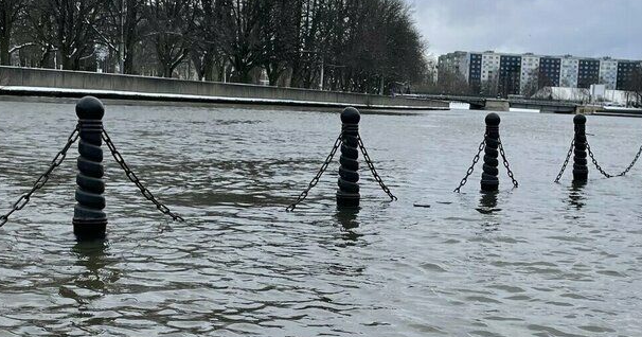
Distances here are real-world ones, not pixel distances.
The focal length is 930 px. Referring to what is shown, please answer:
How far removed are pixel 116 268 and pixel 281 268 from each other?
4.30 feet

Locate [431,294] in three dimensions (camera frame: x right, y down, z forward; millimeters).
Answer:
(827, 938, 6877)

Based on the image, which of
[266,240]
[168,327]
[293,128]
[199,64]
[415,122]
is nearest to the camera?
[168,327]

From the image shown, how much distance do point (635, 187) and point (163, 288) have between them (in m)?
12.0

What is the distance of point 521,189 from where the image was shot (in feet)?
50.8

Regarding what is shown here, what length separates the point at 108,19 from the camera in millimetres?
58948

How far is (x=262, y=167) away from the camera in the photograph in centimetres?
1740

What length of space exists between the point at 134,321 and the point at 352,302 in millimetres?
1545

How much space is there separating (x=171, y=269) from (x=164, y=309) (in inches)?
54.9

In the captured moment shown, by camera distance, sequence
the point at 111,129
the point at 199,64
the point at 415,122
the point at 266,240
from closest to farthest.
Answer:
the point at 266,240 < the point at 111,129 < the point at 415,122 < the point at 199,64

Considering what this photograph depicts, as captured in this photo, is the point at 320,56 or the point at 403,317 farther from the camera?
the point at 320,56

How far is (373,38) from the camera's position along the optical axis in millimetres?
76181

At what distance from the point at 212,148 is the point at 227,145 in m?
1.46

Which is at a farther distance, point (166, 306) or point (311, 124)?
point (311, 124)

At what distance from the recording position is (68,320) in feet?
19.1

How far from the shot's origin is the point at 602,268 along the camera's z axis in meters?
8.11

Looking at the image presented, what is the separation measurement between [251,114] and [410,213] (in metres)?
34.4

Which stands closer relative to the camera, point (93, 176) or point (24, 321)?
point (24, 321)

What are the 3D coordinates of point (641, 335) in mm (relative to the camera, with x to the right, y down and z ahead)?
(2052, 1068, 5773)

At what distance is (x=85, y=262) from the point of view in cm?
767

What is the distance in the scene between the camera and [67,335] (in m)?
5.48

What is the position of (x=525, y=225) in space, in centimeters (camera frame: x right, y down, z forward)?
(245, 67, 1092)

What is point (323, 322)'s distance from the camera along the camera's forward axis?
595 cm
